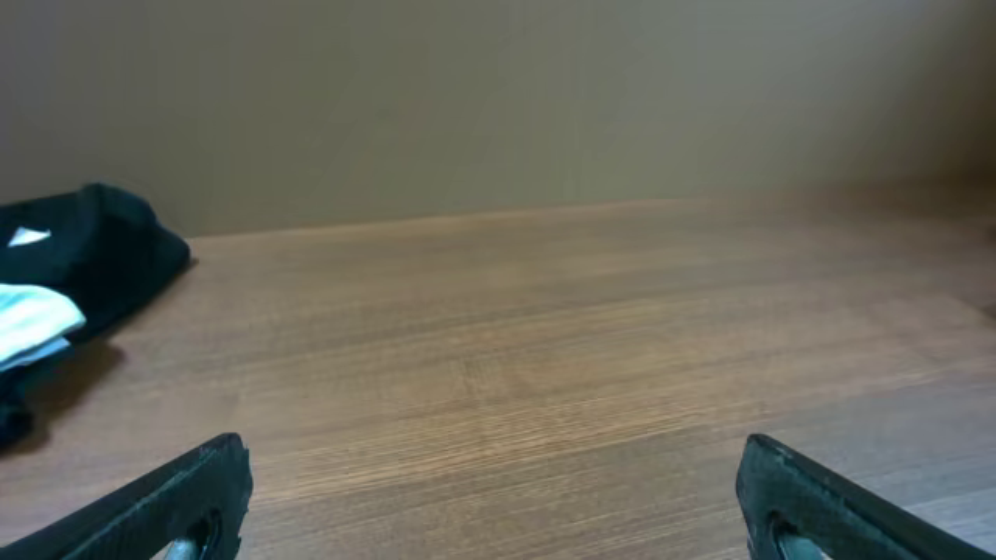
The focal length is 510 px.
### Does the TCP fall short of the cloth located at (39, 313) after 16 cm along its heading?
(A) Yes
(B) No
A

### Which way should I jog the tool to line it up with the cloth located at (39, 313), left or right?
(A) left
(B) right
A

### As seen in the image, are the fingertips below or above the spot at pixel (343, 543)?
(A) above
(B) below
A

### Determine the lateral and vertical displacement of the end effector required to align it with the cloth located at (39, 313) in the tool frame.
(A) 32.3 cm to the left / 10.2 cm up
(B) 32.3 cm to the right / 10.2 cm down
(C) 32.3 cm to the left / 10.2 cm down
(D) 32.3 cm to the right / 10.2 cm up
C

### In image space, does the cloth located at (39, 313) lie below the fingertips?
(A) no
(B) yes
A

